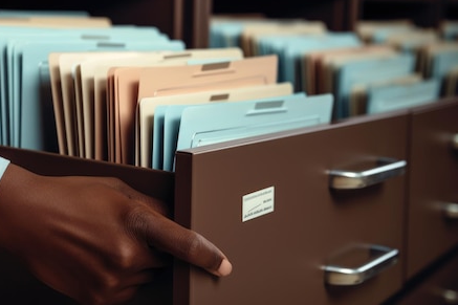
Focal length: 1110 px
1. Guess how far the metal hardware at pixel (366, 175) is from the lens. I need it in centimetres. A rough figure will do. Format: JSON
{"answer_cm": 132}
